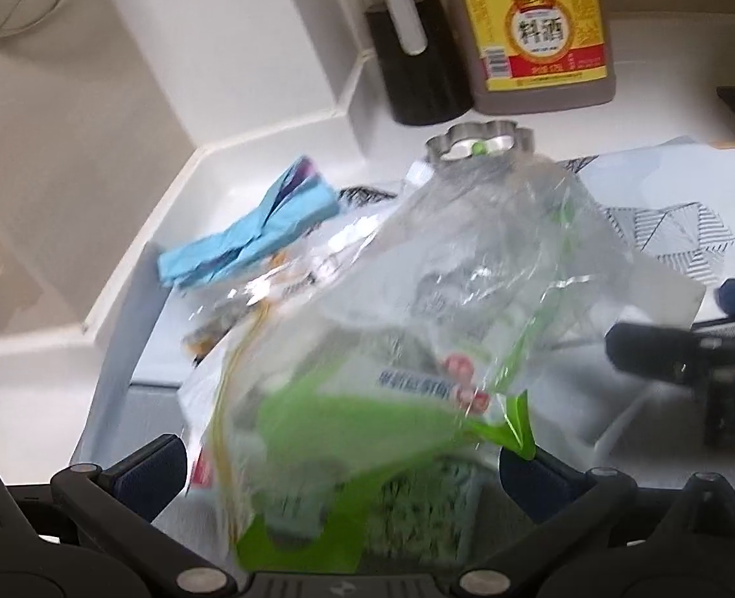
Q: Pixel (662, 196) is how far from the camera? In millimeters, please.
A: 259 mm.
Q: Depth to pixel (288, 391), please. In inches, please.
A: 6.7 in.
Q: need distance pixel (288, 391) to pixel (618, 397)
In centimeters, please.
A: 14.8 cm.
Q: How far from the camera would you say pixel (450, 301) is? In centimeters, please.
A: 17.0 cm.
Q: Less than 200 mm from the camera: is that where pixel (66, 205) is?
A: No.
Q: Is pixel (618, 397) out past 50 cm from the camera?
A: No.
